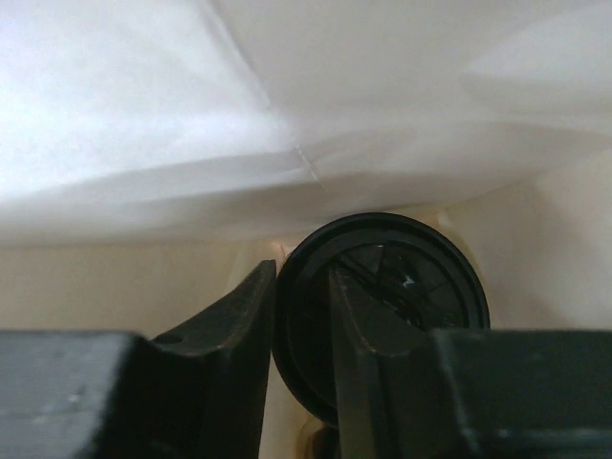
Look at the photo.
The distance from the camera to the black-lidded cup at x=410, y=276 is 14 centimetres.
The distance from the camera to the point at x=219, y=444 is 7 centimetres.
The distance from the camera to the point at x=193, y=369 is 5 centimetres.
